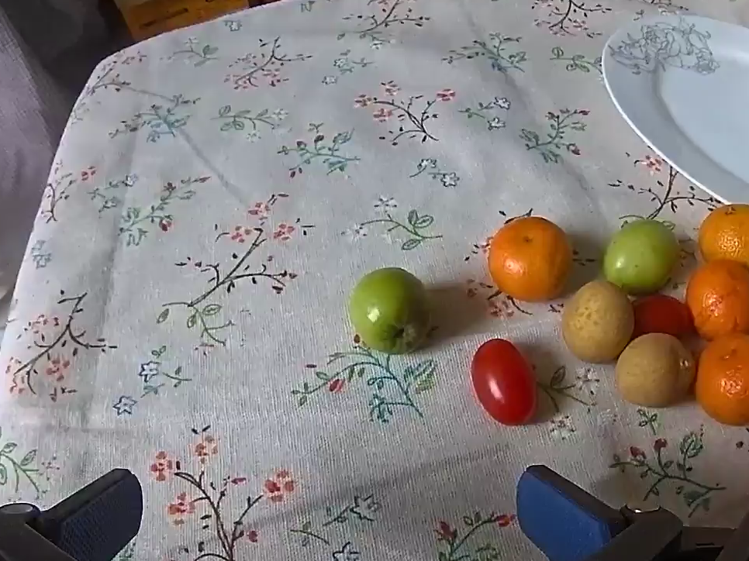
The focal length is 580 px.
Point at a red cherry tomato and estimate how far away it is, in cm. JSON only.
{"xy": [504, 380], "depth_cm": 18.2}
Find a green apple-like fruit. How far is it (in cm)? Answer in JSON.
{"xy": [388, 307], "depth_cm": 19.3}
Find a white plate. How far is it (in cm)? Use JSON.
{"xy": [740, 111], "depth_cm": 24.9}
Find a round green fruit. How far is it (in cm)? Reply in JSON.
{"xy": [641, 255], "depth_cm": 19.2}
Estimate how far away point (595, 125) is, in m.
0.261
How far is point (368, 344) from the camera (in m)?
0.202
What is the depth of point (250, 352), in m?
0.222
